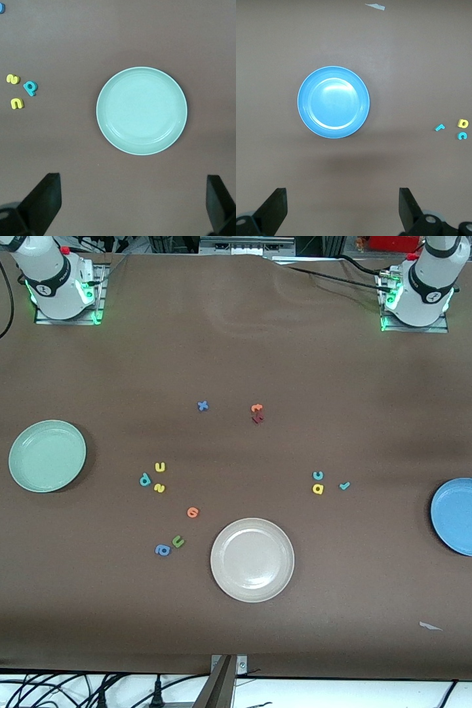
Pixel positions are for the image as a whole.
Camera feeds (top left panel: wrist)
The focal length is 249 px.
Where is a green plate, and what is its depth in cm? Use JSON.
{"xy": [141, 110], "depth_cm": 56.0}
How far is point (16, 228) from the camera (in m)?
0.10
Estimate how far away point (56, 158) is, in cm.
59.1
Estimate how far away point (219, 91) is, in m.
0.55
